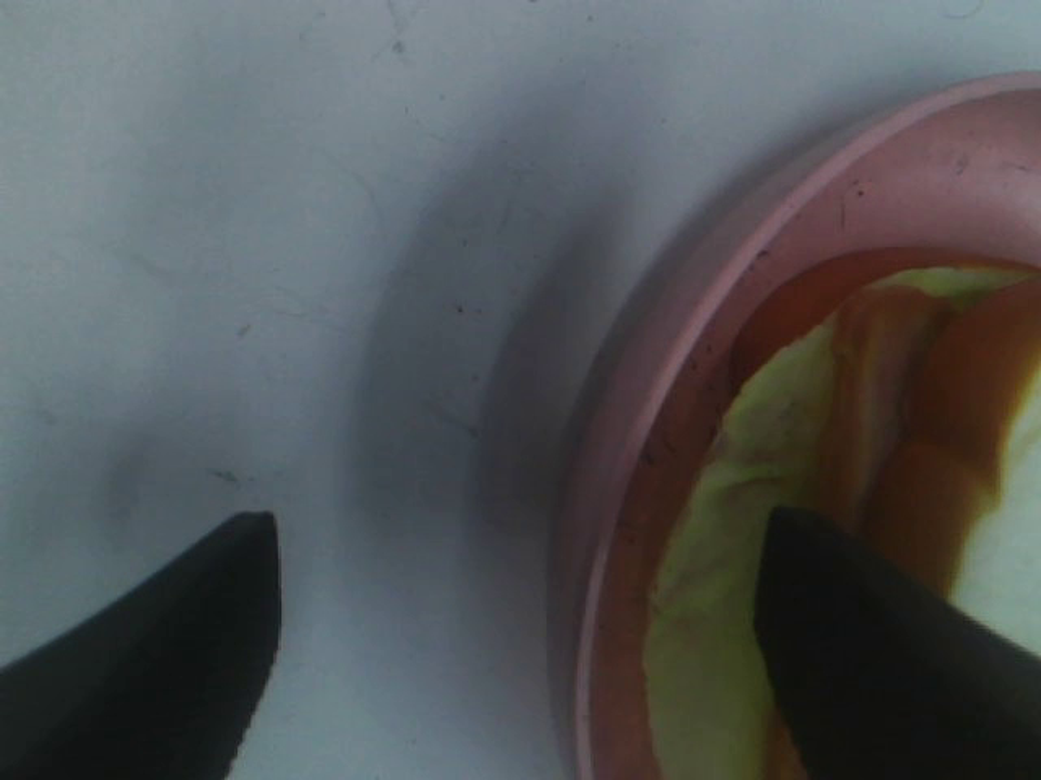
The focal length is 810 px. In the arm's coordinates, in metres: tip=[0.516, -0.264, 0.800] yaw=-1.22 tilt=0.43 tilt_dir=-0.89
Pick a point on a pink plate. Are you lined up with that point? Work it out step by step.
Pink plate: pixel (683, 407)
Going straight down, the gripper lands at: (434, 479)
Error right in the picture ~ 0.046 m
Error up in the picture ~ 0.013 m
Picture right, in the arm's axes = (cos(yaw), sin(yaw)) = (cos(-1.22), sin(-1.22)) = (0.344, -0.939)
Picture up, in the arm's axes = (-sin(yaw), cos(yaw)) = (0.939, 0.344)
Move = error right * picture right + error up * picture up = 0.046 * (0.344, -0.939) + 0.013 * (0.939, 0.344) = (0.028, -0.039) m
Goal = tip + move = (0.516, -0.264) + (0.028, -0.039) = (0.544, -0.303) m
Length of the move = sqrt(0.028**2 + (-0.039)**2) = 0.048 m
Lined up (within 0.02 m)? 0.048 >= 0.02, so no
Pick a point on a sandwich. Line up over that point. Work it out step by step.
Sandwich: pixel (716, 553)
Going straight down, the gripper lands at: (434, 479)
Error right in the picture ~ 0.050 m
Error up in the picture ~ -0.015 m
Picture right, in the arm's axes = (cos(yaw), sin(yaw)) = (cos(-1.22), sin(-1.22)) = (0.344, -0.939)
Picture up, in the arm's axes = (-sin(yaw), cos(yaw)) = (0.939, 0.344)
Move = error right * picture right + error up * picture up = 0.050 * (0.344, -0.939) + (-0.015) * (0.939, 0.344) = (0.003, -0.052) m
Goal = tip + move = (0.516, -0.264) + (0.003, -0.052) = (0.519, -0.316) m
Length of the move = sqrt(0.003**2 + (-0.052)**2) = 0.052 m
Lined up before moving (within 0.02 m)? 0.052 >= 0.02, so no
